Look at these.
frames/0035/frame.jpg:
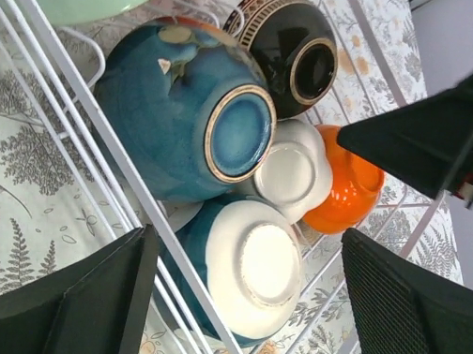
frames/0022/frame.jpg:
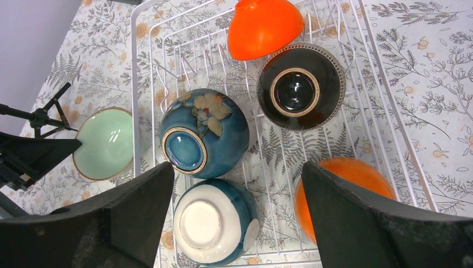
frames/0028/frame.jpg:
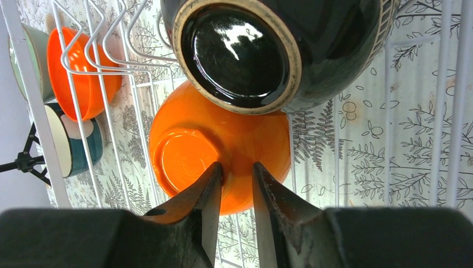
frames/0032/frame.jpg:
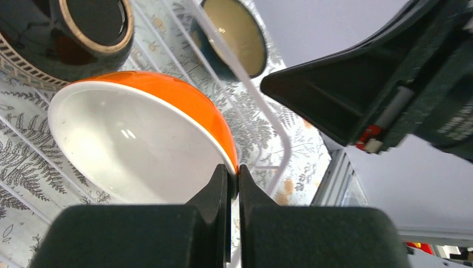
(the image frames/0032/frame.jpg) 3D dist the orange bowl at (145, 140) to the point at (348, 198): 22.7 inches
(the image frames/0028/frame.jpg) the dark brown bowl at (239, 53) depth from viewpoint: 3.7 inches
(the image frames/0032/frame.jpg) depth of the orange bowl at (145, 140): 6.6 inches
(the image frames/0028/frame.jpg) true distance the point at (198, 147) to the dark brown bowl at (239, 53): 2.8 inches
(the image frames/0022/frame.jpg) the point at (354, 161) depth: 11.3 inches
